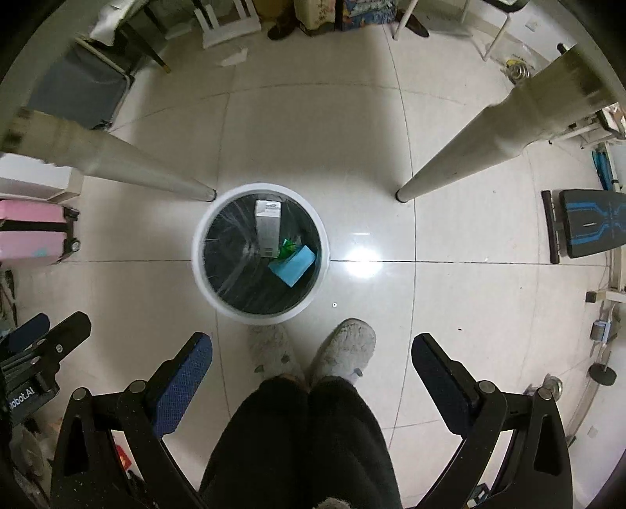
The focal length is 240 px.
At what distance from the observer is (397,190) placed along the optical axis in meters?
0.631

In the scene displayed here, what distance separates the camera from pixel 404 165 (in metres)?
0.629

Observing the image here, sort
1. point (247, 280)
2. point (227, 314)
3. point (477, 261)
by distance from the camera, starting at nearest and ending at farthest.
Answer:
point (227, 314)
point (247, 280)
point (477, 261)

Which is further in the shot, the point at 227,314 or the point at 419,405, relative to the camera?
the point at 419,405

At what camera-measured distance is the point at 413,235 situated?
25.20 inches

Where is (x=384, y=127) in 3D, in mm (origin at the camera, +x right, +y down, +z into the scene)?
(231, -418, 625)

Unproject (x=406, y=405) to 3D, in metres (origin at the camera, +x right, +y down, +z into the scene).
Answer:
(0.332, 0.468, 0.673)

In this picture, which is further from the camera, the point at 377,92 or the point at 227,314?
the point at 377,92

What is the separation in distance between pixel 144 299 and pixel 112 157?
1.905ft

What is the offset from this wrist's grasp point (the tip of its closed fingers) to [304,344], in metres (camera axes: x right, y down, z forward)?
(-0.010, 0.187, 0.541)

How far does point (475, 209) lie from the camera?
2.056 feet

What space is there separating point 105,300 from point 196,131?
0.714m

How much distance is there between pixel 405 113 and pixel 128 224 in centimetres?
99.6

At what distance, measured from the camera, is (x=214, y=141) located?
651 mm

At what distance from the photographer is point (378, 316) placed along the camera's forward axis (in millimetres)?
658

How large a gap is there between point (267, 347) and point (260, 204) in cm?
36.7

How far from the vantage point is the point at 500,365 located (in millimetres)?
650

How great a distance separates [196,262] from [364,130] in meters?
0.583

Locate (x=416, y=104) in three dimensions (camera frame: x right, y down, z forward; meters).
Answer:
(0.355, -0.530, 0.613)

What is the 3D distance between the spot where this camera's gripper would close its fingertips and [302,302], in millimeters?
264

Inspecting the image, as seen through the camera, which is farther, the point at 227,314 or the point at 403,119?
the point at 403,119

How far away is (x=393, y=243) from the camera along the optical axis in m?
0.644

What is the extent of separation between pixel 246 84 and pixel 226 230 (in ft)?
1.856

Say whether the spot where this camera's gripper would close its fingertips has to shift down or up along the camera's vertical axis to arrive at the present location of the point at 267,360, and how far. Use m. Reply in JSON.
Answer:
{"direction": "down", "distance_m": 0.209}

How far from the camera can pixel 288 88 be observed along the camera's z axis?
2.069 ft

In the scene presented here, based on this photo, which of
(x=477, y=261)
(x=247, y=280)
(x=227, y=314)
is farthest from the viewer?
(x=477, y=261)

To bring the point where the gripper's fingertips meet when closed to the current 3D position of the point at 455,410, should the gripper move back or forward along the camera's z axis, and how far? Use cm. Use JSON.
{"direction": "back", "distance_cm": 6.1}
